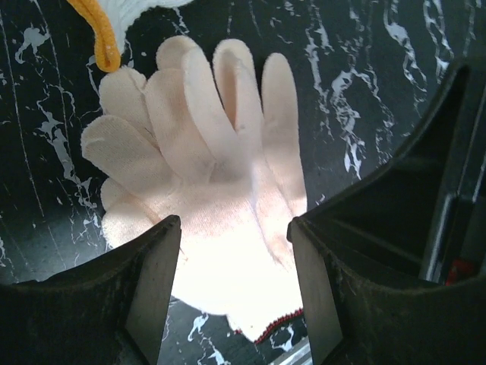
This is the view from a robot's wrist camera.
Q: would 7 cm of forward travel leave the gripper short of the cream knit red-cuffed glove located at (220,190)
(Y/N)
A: N
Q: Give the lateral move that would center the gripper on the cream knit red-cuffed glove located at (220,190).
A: That's 1.0 cm to the left.
